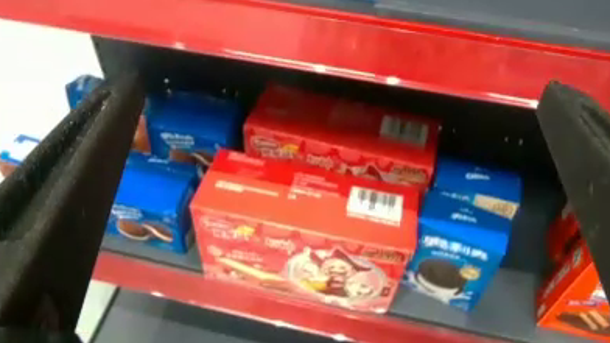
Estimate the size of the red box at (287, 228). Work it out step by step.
Real size ≈ 23.0 cm
Edges: (192, 209), (411, 254)
Apparent size = √((411 - 192)² + (254 - 209)²) = 224 px
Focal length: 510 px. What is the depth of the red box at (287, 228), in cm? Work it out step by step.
Depth = focal length · real size / apparent size = 510 · 23.0 / 224 = 52.4 cm
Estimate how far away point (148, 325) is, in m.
0.915
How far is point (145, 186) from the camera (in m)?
0.632
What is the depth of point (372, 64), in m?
0.330
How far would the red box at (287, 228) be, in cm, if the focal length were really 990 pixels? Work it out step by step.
Depth = focal length · real size / apparent size = 990 · 23.0 / 224 = 101.7 cm
